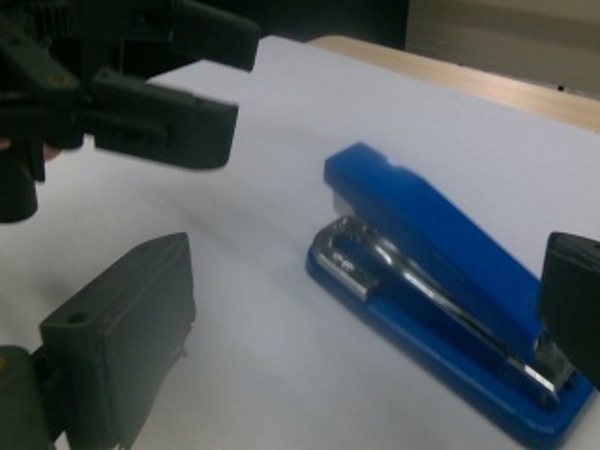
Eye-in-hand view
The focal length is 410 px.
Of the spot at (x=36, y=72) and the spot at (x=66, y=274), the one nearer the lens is the spot at (x=36, y=72).
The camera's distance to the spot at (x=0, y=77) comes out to 12.1 cm.
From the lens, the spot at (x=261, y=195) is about 26.7 cm away.
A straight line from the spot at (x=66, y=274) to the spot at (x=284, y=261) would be 12.2 cm long.
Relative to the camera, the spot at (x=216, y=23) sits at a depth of 19.4 cm.
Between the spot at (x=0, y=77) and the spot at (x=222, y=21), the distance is 10.2 cm.
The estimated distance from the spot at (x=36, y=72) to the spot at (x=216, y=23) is 10.2 cm.
